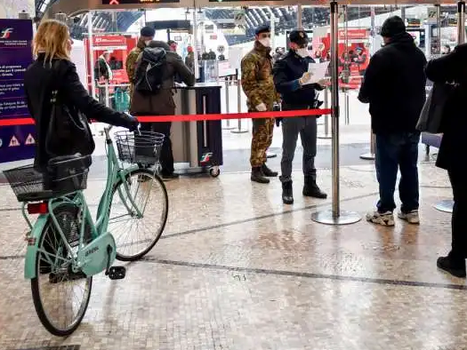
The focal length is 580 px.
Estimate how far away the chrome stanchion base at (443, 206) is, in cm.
513.3
